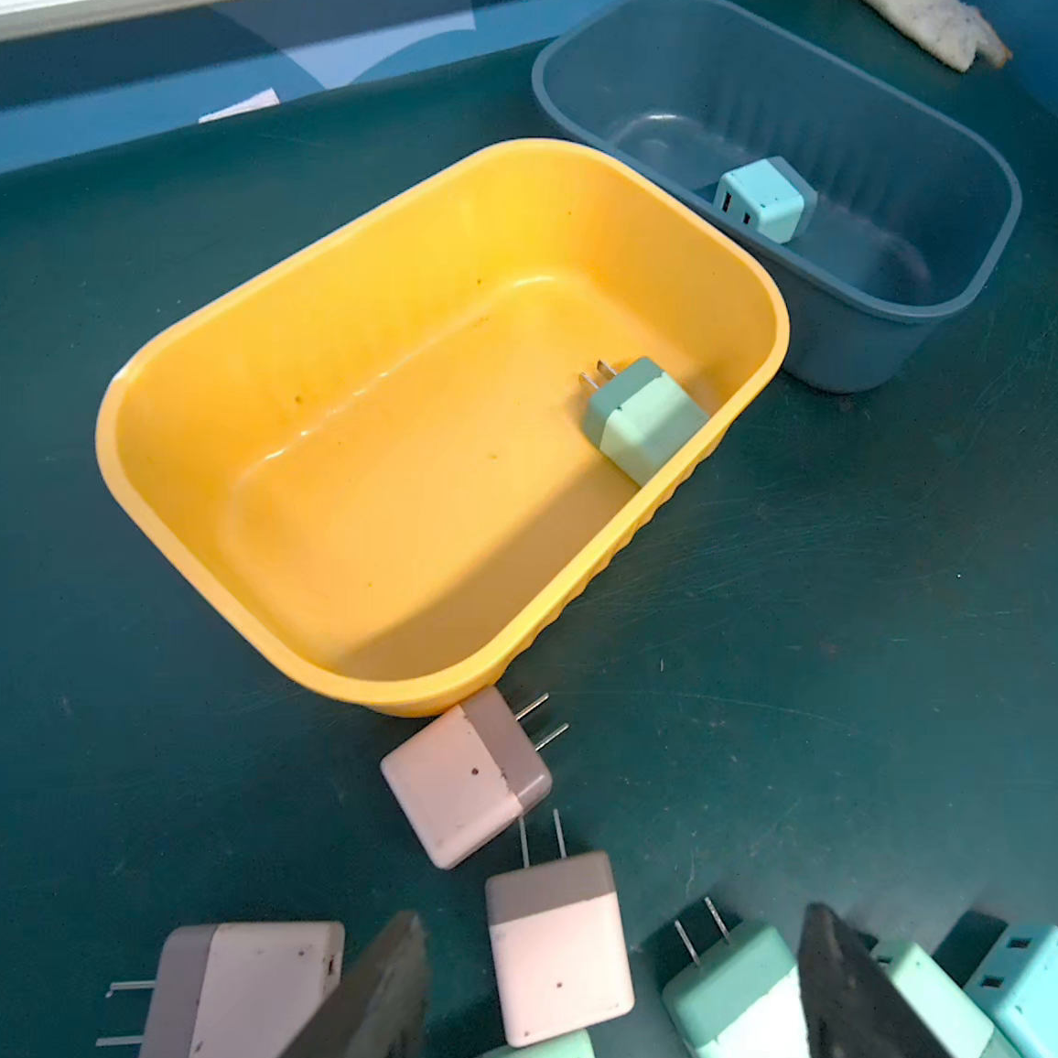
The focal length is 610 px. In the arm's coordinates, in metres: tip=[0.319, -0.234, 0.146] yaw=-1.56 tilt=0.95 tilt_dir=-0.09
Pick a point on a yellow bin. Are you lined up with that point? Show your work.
Yellow bin: pixel (351, 459)
Where the gripper would land if it went straight down: (568, 897)
Error right in the picture ≈ -0.095 m
Error up in the picture ≈ 0.153 m
Picture right, in the arm's axes = (cos(yaw), sin(yaw)) = (cos(-1.56), sin(-1.56)) = (0.011, -1.000)
Picture up, in the arm's axes = (-sin(yaw), cos(yaw)) = (1.000, 0.011)
Move = error right · picture right + error up · picture up = -0.095 · (0.011, -1.000) + 0.153 · (1.000, 0.011) = (0.152, 0.097) m
Target = tip + move = (0.319, -0.234) + (0.152, 0.097) = (0.471, -0.137) m
Distance to move = √(0.152² + 0.097²) = 0.180 m
Lined up (within 0.02 m)? 0.180 ≥ 0.02, so no
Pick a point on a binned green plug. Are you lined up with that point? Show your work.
Binned green plug: pixel (644, 417)
Where the gripper would land if it went straight down: (568, 897)
Error right in the picture ≈ 0.027 m
Error up in the picture ≈ 0.168 m
Picture right, in the arm's axes = (cos(yaw), sin(yaw)) = (cos(-1.56), sin(-1.56)) = (0.011, -1.000)
Picture up, in the arm's axes = (-sin(yaw), cos(yaw)) = (1.000, 0.011)
Move = error right · picture right + error up · picture up = 0.027 · (0.011, -1.000) + 0.168 · (1.000, 0.011) = (0.168, -0.025) m
Target = tip + move = (0.319, -0.234) + (0.168, -0.025) = (0.487, -0.259) m
Distance to move = √(0.168² + (-0.025)²) = 0.170 m
Lined up (within 0.02 m)? 0.170 ≥ 0.02, so no
